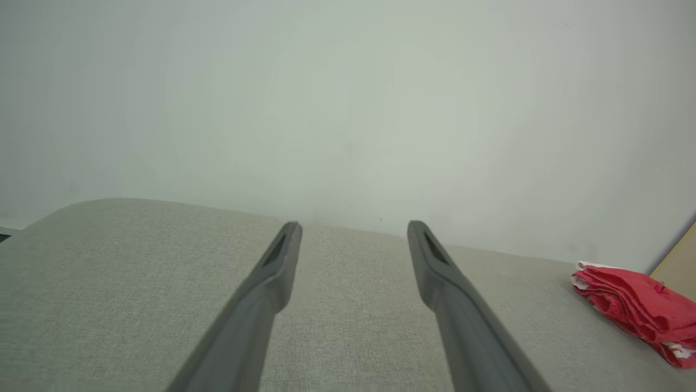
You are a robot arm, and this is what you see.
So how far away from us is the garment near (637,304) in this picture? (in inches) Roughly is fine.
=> 13
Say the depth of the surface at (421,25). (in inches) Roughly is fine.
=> 21
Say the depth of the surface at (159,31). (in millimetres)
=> 499
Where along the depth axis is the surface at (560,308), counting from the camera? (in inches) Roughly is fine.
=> 14
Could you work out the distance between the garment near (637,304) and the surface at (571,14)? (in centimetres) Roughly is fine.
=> 59
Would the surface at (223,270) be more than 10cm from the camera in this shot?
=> Yes.
